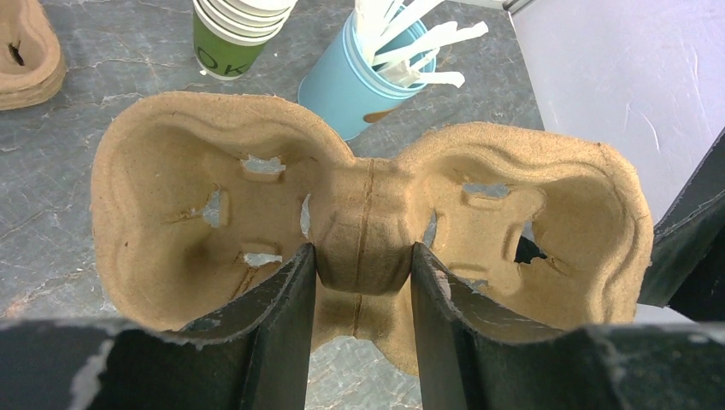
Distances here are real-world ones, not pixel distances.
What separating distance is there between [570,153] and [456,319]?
8.6 centimetres

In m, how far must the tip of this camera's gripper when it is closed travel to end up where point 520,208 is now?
0.070

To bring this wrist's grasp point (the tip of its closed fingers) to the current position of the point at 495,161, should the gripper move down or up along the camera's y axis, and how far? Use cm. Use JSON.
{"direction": "up", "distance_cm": 3.4}

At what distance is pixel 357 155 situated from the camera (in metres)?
0.519

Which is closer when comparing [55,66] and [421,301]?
[421,301]

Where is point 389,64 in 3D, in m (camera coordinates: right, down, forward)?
(0.020, -0.140, 0.364)

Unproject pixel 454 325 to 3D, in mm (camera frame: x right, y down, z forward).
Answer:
(16, 23, 71)

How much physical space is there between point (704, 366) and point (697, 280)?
0.201 meters

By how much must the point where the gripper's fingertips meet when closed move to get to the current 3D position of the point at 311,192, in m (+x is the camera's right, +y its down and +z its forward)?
(-0.023, -0.024, 0.011)

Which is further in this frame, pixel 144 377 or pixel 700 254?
pixel 700 254

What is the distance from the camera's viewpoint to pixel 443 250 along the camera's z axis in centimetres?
16.5

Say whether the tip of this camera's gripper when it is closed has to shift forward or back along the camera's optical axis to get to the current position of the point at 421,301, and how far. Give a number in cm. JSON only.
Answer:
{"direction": "back", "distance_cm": 4.2}

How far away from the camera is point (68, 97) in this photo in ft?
1.189

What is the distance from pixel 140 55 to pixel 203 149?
0.339 meters

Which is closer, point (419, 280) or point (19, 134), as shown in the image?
point (419, 280)

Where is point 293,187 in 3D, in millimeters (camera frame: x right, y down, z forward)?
(-33, -8, 165)

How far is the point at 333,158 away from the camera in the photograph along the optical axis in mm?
133

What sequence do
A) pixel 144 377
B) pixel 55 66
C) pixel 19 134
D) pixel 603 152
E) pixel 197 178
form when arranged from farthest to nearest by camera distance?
1. pixel 19 134
2. pixel 55 66
3. pixel 197 178
4. pixel 603 152
5. pixel 144 377

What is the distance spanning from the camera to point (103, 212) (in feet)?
0.436

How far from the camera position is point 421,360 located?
109mm

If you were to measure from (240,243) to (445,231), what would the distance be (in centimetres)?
9.4

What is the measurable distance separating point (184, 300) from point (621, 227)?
0.176 meters

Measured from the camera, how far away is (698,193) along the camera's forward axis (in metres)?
0.164

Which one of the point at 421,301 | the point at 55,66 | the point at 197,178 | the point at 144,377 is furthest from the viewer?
the point at 55,66

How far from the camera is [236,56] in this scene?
1.269 feet

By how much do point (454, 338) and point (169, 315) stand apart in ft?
0.422

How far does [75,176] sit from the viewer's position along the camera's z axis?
1.159 ft
